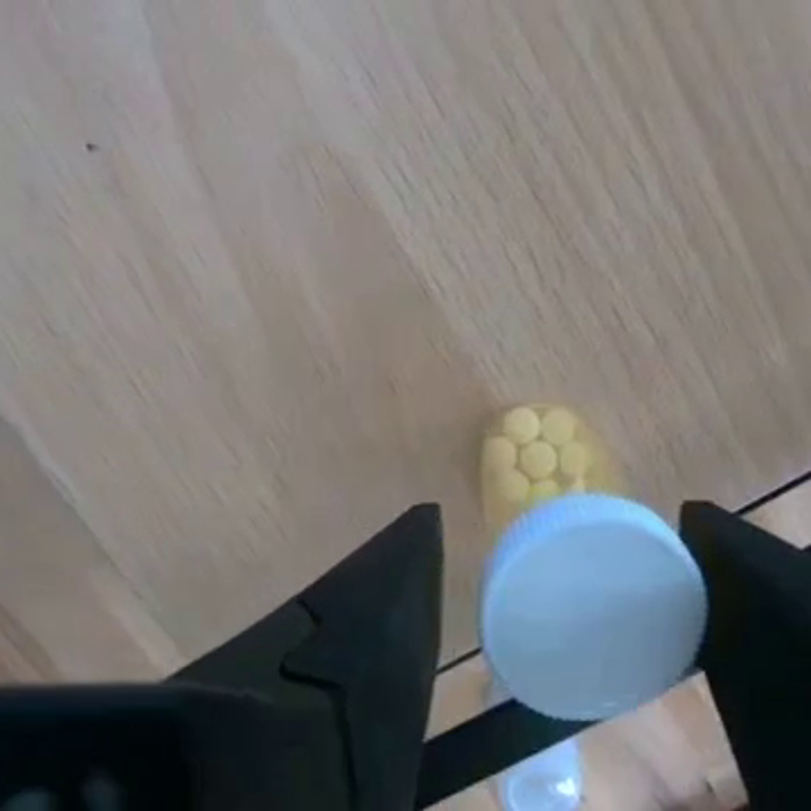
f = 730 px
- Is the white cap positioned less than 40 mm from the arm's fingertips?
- yes
